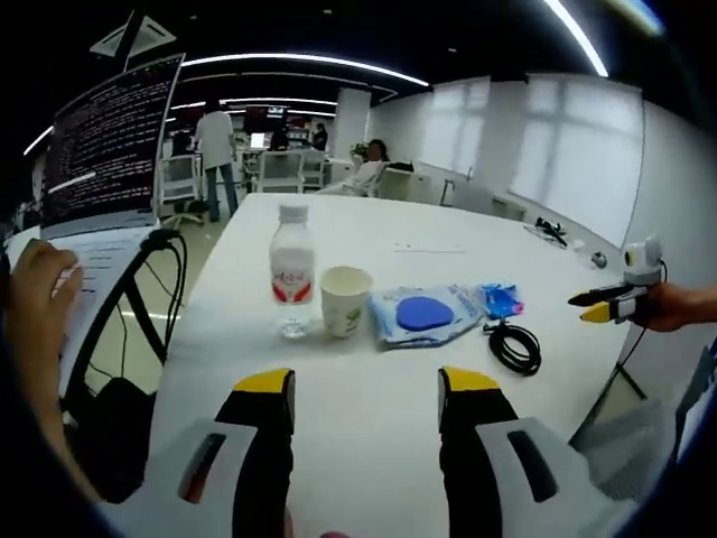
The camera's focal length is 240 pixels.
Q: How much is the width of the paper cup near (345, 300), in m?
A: It measures about 0.058 meters.
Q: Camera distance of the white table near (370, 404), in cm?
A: Around 23.8 centimeters.
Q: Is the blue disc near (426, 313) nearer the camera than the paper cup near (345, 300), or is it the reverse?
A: The paper cup is closest.
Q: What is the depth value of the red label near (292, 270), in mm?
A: Around 254 millimeters.
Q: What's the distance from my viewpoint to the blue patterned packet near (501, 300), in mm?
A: Its depth is about 468 millimeters.
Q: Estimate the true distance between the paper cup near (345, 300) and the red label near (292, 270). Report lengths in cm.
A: Somewhere around 7.2 centimeters.
